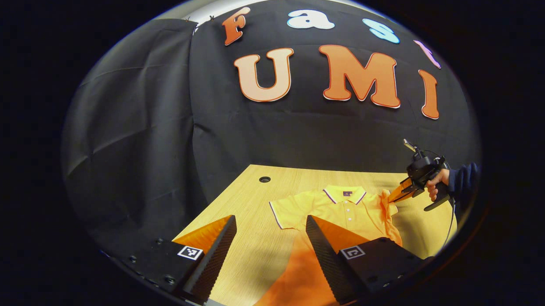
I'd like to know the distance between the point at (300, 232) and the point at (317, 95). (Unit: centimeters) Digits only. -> 61.2
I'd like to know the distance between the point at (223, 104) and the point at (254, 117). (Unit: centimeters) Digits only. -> 19.4
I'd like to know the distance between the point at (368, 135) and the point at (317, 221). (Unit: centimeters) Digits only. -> 65.0
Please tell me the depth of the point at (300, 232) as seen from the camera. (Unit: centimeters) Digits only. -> 34.9
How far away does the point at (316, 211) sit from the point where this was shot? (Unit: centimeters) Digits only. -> 43.9
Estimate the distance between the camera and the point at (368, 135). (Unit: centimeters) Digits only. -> 57.9
